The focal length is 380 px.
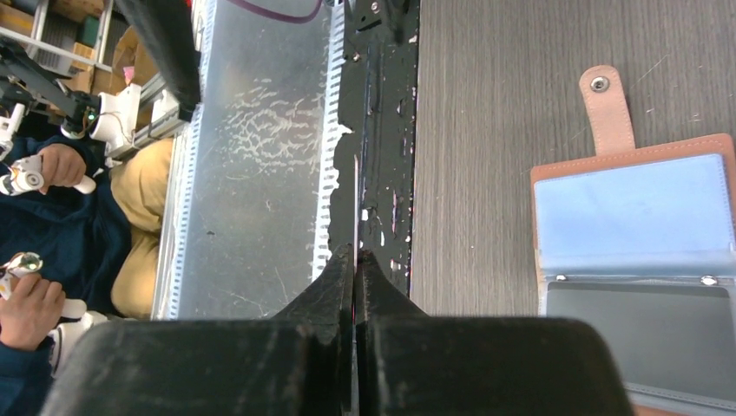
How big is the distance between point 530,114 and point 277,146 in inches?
12.66

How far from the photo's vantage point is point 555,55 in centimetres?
27.2

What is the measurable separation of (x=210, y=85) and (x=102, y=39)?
3.449 m

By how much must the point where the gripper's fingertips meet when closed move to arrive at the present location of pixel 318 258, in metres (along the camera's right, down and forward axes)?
(-0.046, 0.032, 0.257)

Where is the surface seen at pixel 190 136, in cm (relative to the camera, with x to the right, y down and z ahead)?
(-32.2, -14.2, 69.6)

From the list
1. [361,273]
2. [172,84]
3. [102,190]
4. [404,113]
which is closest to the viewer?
[361,273]

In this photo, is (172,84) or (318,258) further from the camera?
(318,258)

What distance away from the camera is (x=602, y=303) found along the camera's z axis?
0.711 ft

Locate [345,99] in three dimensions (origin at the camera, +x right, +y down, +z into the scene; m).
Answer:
(-0.019, -0.125, 0.414)

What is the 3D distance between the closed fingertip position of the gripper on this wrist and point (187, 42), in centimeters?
11.0

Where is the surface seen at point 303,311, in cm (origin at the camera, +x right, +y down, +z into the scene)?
(-1.4, 2.3, 8.6)

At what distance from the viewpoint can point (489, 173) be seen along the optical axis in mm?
293

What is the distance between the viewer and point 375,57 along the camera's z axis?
397 mm

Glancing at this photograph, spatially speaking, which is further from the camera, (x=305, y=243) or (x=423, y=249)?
(x=305, y=243)

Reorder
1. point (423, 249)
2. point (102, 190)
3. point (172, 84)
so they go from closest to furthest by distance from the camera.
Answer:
1. point (172, 84)
2. point (423, 249)
3. point (102, 190)

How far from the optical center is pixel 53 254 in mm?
849

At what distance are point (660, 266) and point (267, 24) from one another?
0.564m

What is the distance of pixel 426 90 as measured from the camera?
0.346m

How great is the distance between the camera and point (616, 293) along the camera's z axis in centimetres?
21.4

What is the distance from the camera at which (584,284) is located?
0.227 m

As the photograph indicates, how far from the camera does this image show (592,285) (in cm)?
22.4

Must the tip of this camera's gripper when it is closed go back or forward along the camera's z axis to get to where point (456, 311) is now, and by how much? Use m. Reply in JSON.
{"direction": "forward", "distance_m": 0.145}

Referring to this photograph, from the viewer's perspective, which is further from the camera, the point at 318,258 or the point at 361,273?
the point at 318,258

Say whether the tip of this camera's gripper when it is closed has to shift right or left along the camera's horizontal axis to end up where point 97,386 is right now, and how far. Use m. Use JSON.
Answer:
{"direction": "left", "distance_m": 0.019}

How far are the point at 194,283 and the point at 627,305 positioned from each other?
57.3cm

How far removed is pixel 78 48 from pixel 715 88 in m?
4.207

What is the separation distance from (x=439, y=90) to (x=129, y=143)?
2.608 feet
